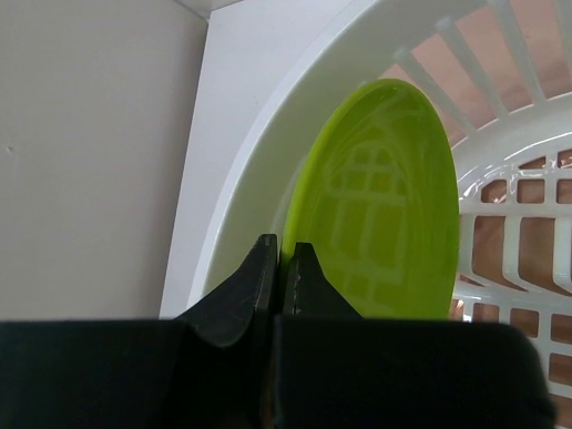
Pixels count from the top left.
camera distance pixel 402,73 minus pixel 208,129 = -270 millimeters
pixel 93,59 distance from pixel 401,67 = 355 millimeters
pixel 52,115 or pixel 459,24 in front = Pixel 459,24
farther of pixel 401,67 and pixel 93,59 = Pixel 93,59
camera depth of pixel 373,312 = 196 millimeters
